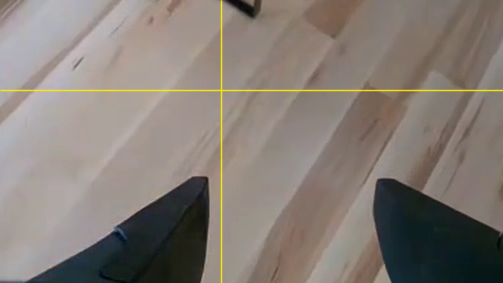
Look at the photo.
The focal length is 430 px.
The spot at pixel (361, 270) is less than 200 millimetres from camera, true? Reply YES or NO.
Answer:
NO
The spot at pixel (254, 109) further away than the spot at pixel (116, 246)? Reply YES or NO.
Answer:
YES
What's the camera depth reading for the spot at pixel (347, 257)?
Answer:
approximately 345 millimetres
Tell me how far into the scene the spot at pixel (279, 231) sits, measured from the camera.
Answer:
approximately 346 millimetres
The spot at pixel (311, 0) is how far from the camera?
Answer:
approximately 411 millimetres
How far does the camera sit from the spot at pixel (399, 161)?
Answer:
approximately 372 millimetres
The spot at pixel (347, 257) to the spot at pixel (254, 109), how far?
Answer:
approximately 143 millimetres
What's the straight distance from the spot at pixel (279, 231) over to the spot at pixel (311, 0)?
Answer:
approximately 220 millimetres
